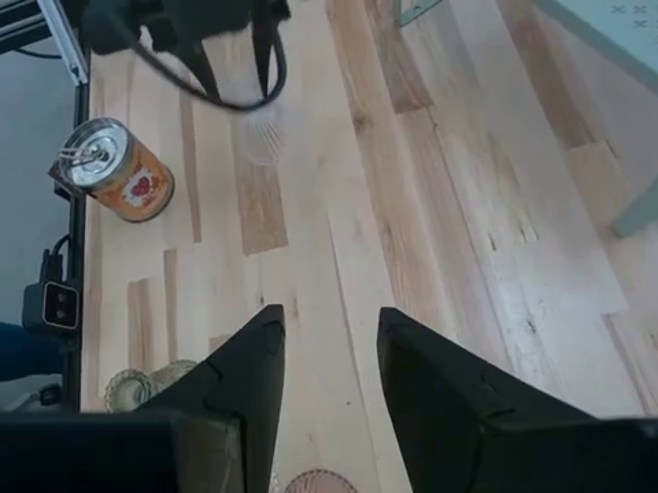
depth reading for pixel (13, 366) ... 1.05 m
distance from camera to pixel (6, 348) ... 1.02 m
pixel (446, 217) observed depth ... 0.42 m
pixel (346, 255) depth from viewpoint ... 0.42 m
spatial distance pixel (446, 217) to pixel (347, 289) ... 0.11 m
